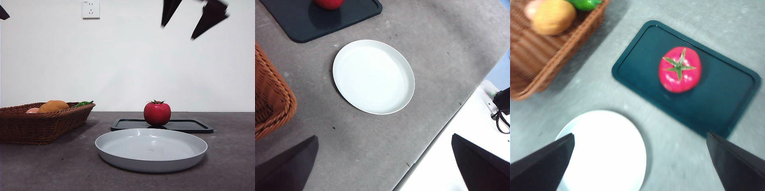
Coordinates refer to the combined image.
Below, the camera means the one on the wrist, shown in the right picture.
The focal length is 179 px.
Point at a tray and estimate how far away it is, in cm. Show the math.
Location: (725, 103)
Endpoints: (630, 41), (742, 113)
Size in the image = sqrt((742 - 630)^2 + (113 - 41)^2) = 133 px
True size ≈ 26.2 cm
Depth = focal length * true size / size in the image = 179 * 26.2 / 133 = 35.3 cm
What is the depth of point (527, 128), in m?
0.384
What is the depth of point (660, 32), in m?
0.389
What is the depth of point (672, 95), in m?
0.356
